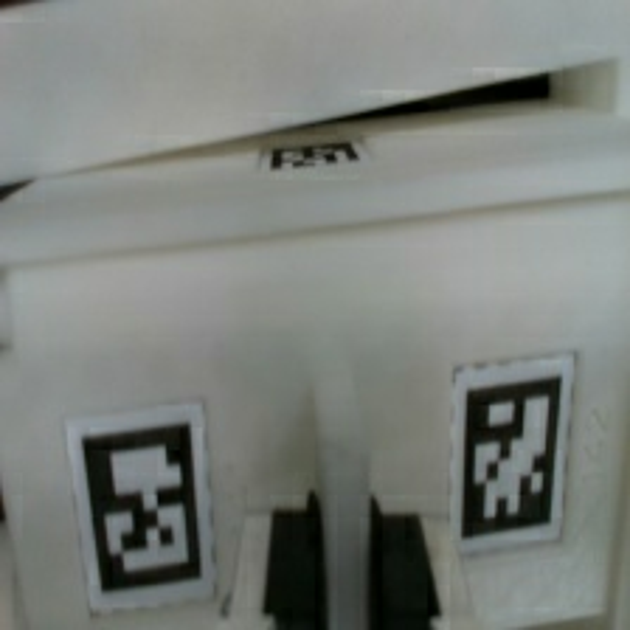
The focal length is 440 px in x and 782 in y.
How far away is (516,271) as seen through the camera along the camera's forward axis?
95mm

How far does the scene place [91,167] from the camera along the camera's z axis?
10.1cm

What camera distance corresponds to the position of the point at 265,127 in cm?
10.3

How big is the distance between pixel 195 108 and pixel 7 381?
0.163 feet

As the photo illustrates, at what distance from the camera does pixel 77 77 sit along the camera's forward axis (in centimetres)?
9.7

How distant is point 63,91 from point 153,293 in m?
0.03

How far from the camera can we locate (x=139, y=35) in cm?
9.6

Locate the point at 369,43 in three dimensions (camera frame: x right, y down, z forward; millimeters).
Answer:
(12, -34, 102)

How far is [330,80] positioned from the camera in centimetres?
10.2

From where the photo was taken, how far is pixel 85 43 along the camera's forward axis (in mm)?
96

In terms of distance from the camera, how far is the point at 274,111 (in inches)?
4.02

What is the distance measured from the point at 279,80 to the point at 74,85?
0.146 feet

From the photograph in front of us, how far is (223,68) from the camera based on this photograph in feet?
0.33

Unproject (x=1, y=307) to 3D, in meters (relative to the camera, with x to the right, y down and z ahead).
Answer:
(-0.062, 0.000, 0.086)

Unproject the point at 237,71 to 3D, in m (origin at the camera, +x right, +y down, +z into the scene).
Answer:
(-0.018, -0.030, 0.100)

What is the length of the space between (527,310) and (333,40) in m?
0.05

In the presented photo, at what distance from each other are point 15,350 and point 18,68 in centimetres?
3.5

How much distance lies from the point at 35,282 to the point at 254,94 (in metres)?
0.05
